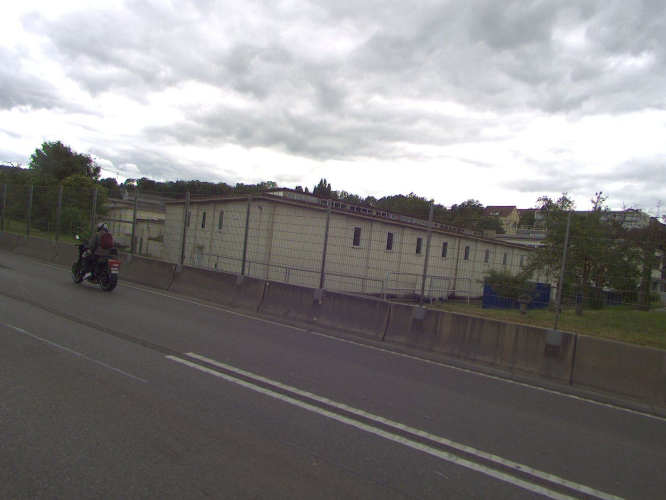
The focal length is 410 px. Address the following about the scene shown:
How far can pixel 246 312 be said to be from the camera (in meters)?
10.3

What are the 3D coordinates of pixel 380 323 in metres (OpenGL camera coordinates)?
(1.03, -1.55, -8.95)

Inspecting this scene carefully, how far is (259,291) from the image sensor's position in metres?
10.7

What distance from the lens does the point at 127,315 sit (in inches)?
312

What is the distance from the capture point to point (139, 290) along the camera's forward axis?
11.9 m

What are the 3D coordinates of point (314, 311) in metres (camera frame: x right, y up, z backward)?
(-0.43, -1.41, -9.79)

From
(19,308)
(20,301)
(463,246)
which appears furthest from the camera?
(463,246)

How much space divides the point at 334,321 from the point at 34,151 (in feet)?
116

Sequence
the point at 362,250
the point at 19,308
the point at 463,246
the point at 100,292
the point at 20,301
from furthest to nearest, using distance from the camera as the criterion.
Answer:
the point at 463,246, the point at 362,250, the point at 100,292, the point at 20,301, the point at 19,308

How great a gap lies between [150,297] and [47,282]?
9.29 feet

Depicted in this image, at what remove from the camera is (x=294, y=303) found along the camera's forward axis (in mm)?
10131

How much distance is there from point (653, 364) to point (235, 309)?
8.69m

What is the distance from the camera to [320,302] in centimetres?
977

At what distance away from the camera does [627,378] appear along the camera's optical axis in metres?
6.65

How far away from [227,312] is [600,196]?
15.7 metres

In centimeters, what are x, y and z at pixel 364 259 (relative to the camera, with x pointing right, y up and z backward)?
(246, -75, -3241)

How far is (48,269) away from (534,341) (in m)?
14.9

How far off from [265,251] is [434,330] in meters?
19.7

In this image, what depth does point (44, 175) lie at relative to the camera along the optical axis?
106 feet

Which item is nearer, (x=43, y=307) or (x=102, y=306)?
(x=43, y=307)

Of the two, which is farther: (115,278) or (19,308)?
(115,278)

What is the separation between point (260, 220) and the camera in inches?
1045

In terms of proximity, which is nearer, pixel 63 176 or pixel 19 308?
pixel 19 308
